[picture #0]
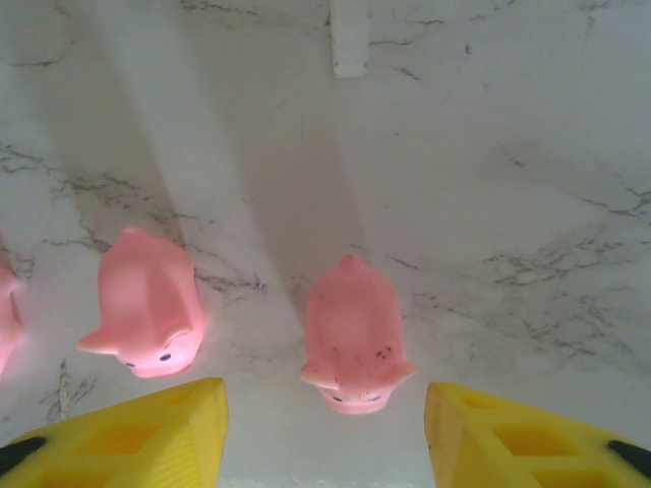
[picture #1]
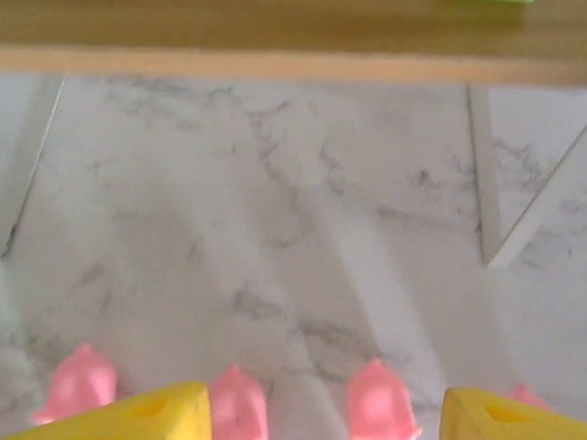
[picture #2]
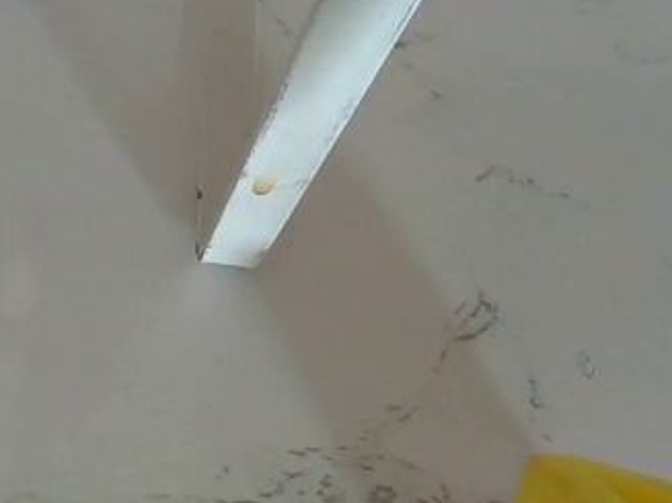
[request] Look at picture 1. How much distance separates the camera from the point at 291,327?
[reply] The point at 291,327 appears at a camera distance of 28 centimetres.
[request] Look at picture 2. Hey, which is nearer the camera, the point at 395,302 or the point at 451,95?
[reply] Of the point at 395,302 and the point at 451,95, nearest the camera position is the point at 395,302.
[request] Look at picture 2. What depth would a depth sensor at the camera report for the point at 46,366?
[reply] The point at 46,366 is at a depth of 14 centimetres.
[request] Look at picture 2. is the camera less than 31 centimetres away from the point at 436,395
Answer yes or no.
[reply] Yes.
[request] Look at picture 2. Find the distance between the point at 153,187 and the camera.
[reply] The distance from the camera to the point at 153,187 is 16 centimetres.
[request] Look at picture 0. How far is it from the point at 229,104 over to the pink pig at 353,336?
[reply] The pink pig at 353,336 lies at a distance from the point at 229,104 of about 10 centimetres.
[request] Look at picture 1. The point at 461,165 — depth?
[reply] The range from the camera to the point at 461,165 is 32 centimetres.
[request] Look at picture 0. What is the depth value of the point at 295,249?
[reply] The point at 295,249 sits 14 centimetres from the camera.
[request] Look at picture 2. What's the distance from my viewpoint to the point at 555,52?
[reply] The point at 555,52 has a depth from the camera of 22 centimetres.
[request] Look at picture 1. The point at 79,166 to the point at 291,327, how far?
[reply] distance from the point at 79,166 to the point at 291,327 is roughly 17 centimetres
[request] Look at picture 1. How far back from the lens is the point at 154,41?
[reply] The point at 154,41 lies at roughly 16 centimetres from the camera.
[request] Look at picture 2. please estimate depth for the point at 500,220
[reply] The depth of the point at 500,220 is 19 centimetres.
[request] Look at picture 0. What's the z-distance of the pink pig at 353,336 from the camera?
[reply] Measured from the camera, the pink pig at 353,336 is 12 centimetres away.
